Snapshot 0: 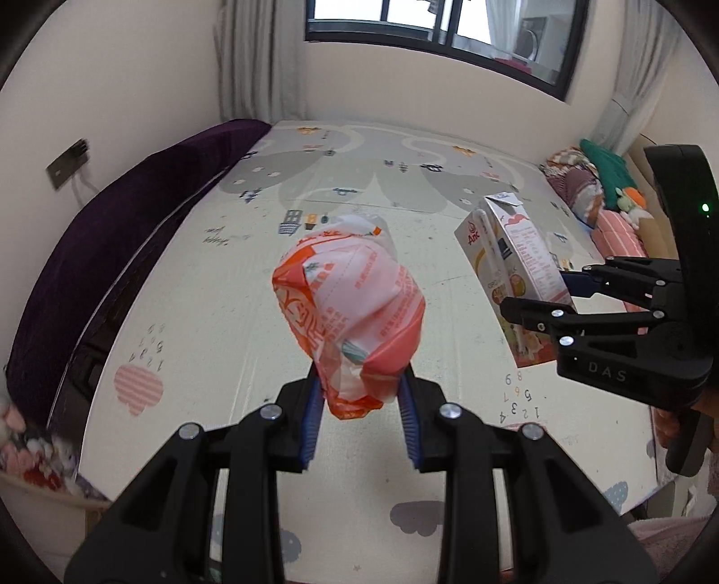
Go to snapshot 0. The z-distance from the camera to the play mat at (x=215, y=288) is 0.569 meters.
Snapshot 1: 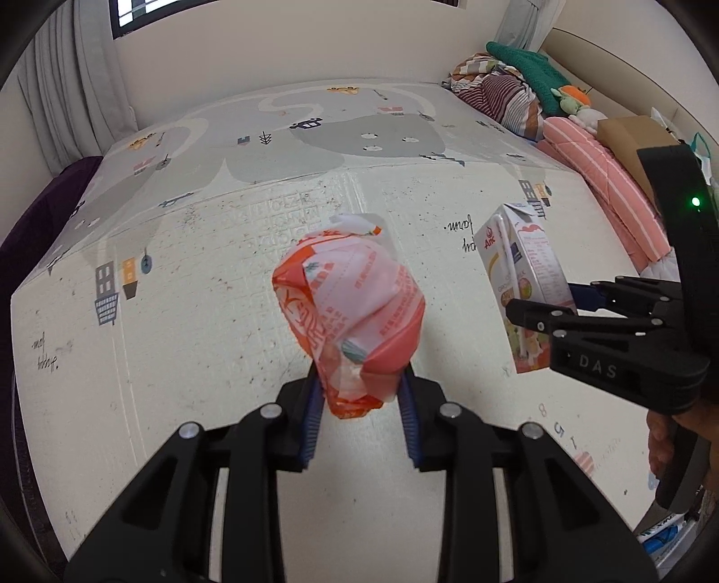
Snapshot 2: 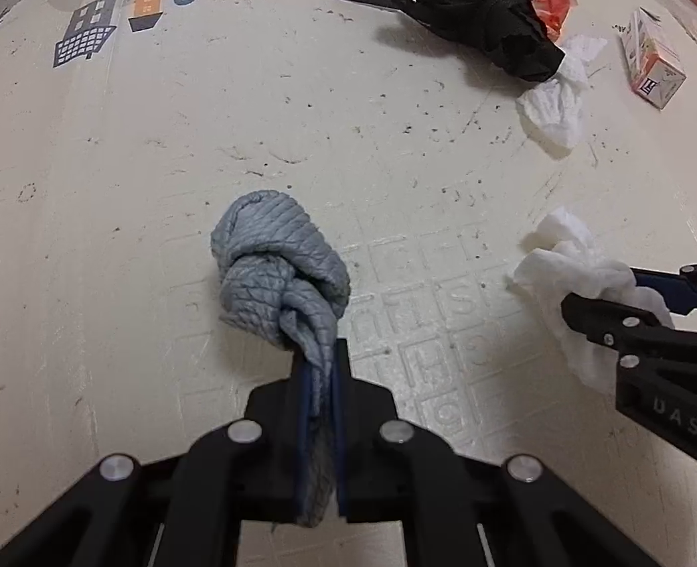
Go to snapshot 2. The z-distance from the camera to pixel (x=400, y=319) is 0.180 meters.
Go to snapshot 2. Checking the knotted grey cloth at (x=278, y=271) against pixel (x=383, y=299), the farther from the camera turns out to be pixel (x=383, y=299).
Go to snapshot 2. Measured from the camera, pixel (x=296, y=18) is 0.261 meters away.
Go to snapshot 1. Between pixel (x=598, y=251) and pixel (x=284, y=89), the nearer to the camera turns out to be pixel (x=598, y=251).
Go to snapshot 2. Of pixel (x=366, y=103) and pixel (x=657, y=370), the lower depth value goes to pixel (x=657, y=370).
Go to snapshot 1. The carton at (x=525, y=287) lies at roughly 0.164 meters from the camera.
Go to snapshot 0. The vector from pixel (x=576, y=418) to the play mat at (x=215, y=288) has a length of 0.885 meters.
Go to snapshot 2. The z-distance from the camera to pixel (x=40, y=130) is 0.201 meters.
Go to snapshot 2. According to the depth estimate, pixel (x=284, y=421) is 0.084 meters from the camera.
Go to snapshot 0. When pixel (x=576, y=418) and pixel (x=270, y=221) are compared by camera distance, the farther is pixel (x=270, y=221).
